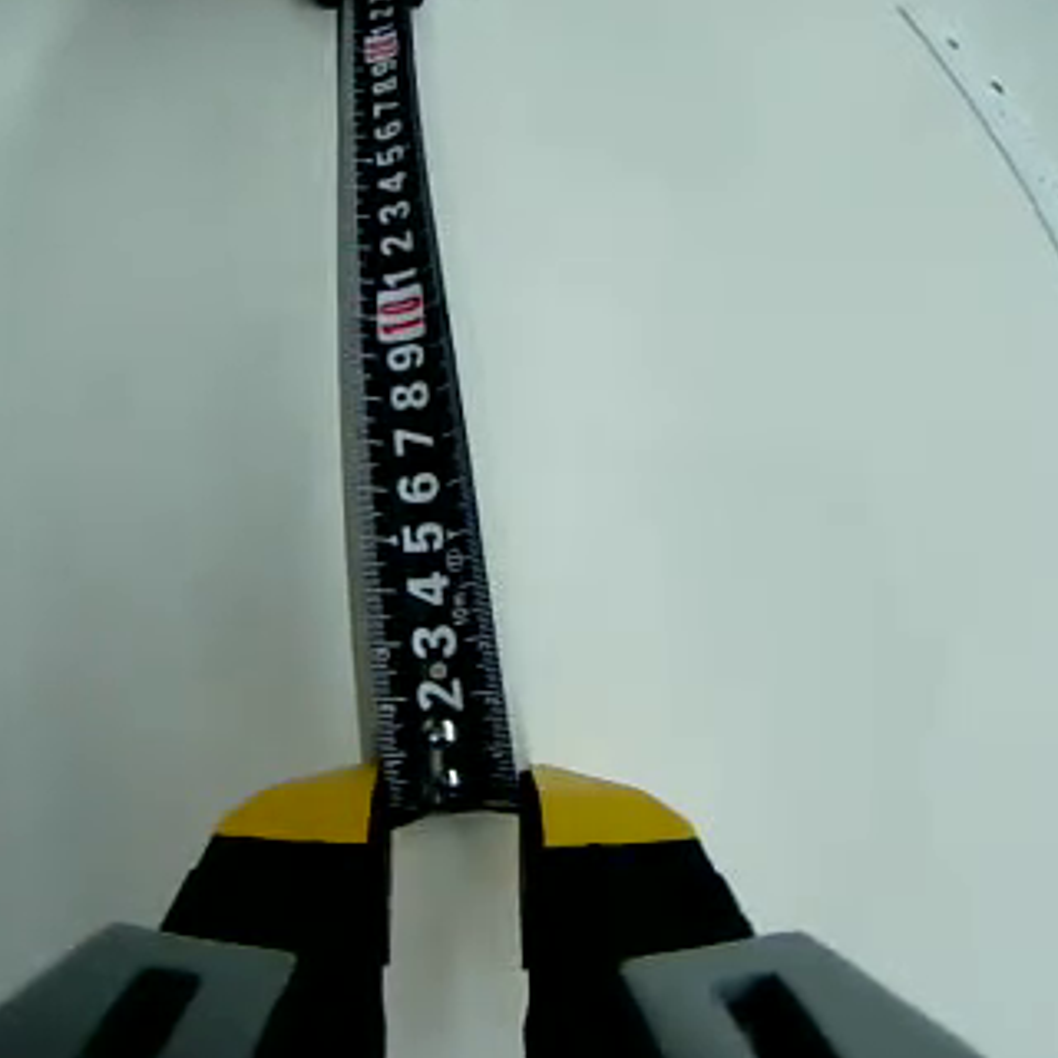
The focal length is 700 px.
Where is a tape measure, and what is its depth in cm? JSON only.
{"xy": [424, 610], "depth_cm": 12.5}
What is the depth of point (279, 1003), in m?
0.048
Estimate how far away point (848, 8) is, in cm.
26.1
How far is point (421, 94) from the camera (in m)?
0.195
